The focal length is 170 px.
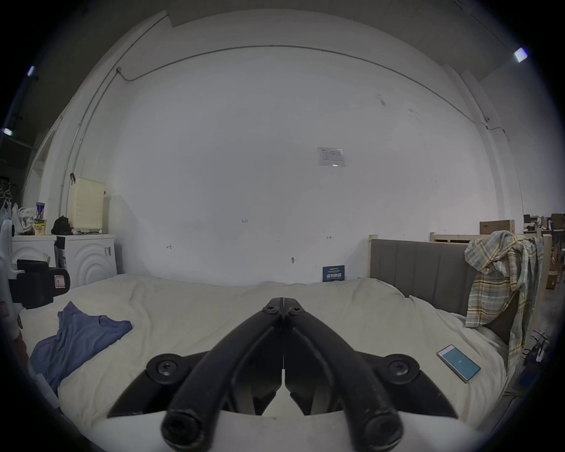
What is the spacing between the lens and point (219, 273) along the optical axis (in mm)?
1150

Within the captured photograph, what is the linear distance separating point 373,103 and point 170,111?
6.911 ft

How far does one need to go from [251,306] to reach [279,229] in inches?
23.20

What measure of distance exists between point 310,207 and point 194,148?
1073 millimetres

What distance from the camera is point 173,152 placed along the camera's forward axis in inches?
46.05

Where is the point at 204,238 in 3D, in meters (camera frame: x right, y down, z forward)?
(-0.576, 0.089, 1.159)

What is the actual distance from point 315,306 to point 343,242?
612mm

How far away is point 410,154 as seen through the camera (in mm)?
1276

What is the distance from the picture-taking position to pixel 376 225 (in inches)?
48.18

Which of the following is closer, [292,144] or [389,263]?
[389,263]

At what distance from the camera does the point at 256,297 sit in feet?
2.819

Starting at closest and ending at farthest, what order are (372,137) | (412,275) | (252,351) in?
1. (252,351)
2. (412,275)
3. (372,137)

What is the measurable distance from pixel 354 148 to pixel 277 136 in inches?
25.63

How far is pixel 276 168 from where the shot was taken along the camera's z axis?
1.207 metres

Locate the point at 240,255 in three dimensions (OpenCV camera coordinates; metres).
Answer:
(-0.298, 0.213, 1.166)

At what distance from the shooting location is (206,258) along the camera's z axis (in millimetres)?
1151

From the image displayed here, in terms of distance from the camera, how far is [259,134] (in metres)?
1.212

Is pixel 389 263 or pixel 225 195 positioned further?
pixel 225 195

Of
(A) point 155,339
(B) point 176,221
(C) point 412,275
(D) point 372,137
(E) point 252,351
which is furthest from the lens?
(D) point 372,137

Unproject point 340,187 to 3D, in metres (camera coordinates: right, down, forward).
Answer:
(0.445, -0.296, 1.223)

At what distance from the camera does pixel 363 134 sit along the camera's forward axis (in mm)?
1258

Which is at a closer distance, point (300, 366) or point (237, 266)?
point (300, 366)

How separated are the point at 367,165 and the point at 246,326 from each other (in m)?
1.499
